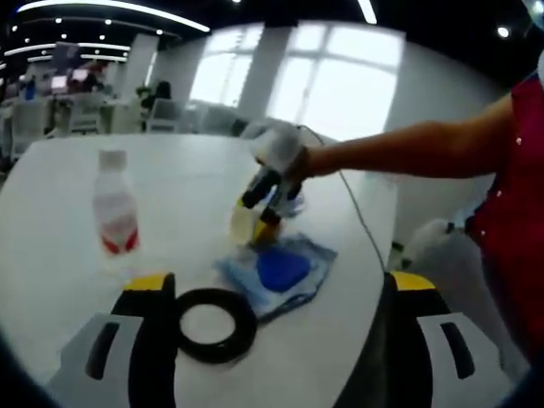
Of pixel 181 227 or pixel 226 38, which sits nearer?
pixel 181 227

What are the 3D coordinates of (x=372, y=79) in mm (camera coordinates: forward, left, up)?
(1974, -1271, 1564)

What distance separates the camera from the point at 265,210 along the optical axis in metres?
0.334

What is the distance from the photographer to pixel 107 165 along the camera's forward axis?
0.465ft

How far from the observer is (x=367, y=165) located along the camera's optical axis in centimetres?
28.2

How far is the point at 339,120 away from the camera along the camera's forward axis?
239.0 centimetres

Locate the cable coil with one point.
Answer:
[215,324]

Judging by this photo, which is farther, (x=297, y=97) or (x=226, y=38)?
(x=226, y=38)

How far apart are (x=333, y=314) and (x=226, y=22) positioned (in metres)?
4.931

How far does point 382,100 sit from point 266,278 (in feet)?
8.444

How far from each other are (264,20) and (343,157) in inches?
154.09

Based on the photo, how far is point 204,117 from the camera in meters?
2.405

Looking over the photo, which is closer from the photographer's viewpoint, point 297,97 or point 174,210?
point 174,210

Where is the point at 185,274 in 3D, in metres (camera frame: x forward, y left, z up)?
(0.265, 0.126, -0.104)

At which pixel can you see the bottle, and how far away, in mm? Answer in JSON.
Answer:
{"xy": [114, 204], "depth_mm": 155}

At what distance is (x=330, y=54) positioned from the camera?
2169 millimetres

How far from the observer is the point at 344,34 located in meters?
1.951

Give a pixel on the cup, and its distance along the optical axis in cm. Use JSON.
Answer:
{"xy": [243, 224], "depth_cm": 36.7}

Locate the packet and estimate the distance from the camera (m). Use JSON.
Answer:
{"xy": [280, 269], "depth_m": 0.321}

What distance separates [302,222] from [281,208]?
0.212m

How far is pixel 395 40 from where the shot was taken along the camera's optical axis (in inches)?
62.54
